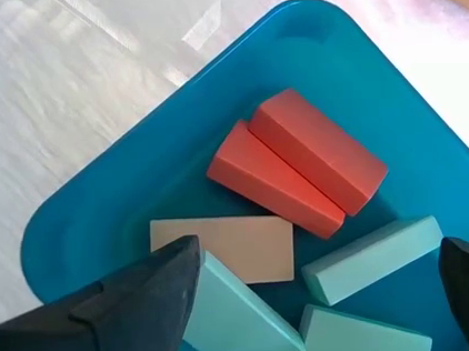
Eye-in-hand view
(1) Sweeping upward from the bottom border of the picture, would the tan block at (249, 241) be reached after the red bar block at (247, 169)?
Solution: No.
(2) Would the part of the blue tray at (306, 51) survive a crop that discards the left half of the image?
Solution: Yes.
